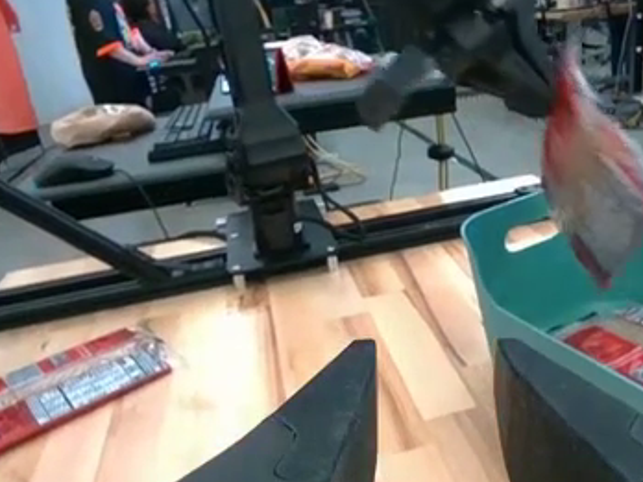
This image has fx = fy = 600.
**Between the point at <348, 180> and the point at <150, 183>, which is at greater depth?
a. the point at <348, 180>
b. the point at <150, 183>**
a.

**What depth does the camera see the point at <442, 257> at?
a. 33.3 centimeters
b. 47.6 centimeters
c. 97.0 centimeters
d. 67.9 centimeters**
d.

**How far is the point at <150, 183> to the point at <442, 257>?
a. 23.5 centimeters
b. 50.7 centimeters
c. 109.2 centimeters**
b.

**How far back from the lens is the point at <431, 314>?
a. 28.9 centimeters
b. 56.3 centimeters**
b.

